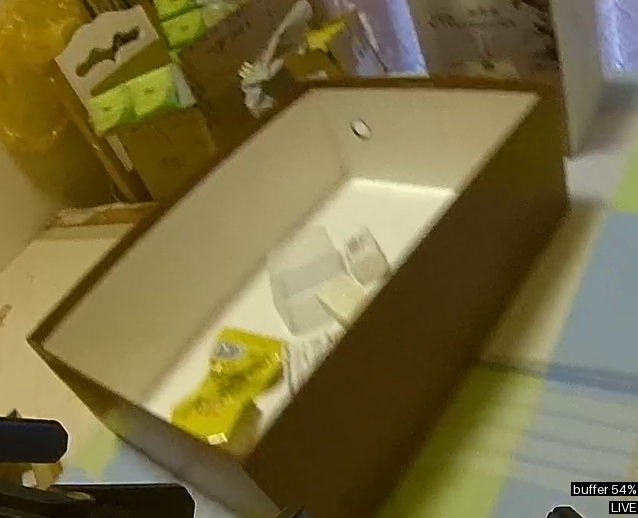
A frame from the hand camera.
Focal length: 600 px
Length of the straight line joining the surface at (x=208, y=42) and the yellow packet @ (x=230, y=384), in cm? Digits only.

99.3

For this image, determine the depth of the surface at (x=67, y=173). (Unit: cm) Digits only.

167.0

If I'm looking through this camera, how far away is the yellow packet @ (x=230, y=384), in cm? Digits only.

42.9

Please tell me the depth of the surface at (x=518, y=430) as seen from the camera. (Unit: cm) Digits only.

33.1

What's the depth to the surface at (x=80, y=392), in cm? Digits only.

38.8

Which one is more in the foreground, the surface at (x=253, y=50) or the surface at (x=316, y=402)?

surface at (x=316, y=402)

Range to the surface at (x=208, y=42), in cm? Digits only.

123.5

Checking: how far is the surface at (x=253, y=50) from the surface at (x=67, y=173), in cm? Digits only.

68.3

